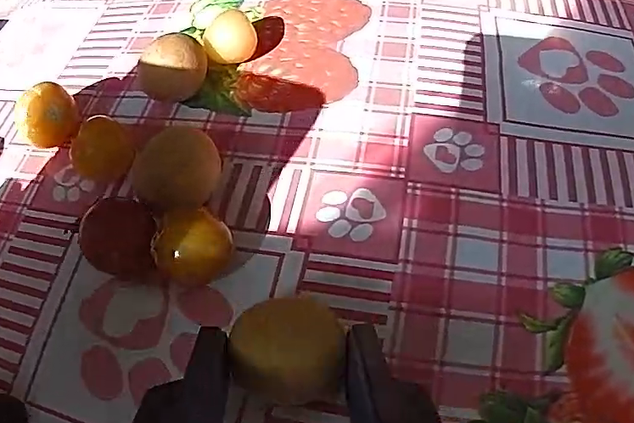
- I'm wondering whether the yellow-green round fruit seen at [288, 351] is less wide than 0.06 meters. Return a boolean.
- true
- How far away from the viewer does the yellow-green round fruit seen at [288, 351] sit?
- approx. 11 centimeters
